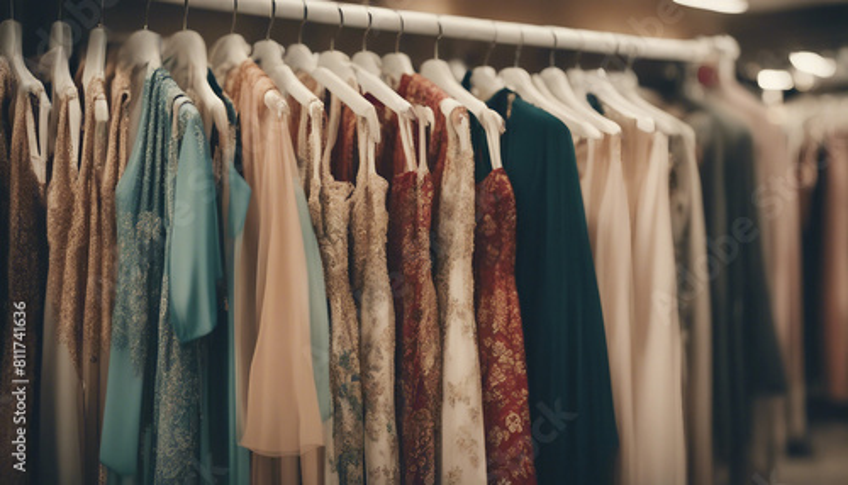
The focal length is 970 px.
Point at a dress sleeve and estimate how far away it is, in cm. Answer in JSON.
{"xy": [194, 239], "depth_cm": 180.6}
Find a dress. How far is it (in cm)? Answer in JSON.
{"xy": [273, 289], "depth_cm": 188.1}
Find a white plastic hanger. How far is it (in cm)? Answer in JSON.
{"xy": [467, 102], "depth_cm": 218.4}
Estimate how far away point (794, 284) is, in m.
1.827
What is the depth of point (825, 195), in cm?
181.0
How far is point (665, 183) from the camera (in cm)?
216.6
